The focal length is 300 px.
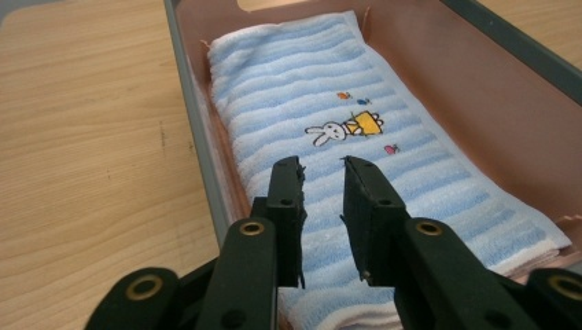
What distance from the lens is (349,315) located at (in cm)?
13.7

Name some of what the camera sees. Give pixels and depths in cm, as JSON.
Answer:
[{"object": "wooden table", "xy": [88, 138], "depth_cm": 24.5}, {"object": "pink basket", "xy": [481, 88], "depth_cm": 20.1}, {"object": "folded blue-and-white striped towel", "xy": [357, 129], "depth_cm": 21.9}]

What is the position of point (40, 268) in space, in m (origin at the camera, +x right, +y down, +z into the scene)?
(-0.156, 0.064, 0.184)

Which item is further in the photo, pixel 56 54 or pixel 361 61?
pixel 56 54

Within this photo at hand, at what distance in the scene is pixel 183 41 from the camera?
17.2 centimetres

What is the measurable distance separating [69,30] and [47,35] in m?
0.023

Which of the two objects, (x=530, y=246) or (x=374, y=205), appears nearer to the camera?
(x=374, y=205)

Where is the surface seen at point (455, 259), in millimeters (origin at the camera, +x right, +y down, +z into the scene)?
(33, 19, 60)

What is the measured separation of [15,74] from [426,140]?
1.263 ft

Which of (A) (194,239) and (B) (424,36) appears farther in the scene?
(B) (424,36)

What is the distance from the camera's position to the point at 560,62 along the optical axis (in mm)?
157

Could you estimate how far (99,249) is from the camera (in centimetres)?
19.0

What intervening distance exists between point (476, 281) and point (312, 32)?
264mm

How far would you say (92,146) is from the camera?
0.240 m

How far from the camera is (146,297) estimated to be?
0.181ft

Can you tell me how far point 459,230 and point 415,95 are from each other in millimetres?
136

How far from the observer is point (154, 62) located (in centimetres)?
30.1

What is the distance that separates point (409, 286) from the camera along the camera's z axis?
0.228 feet
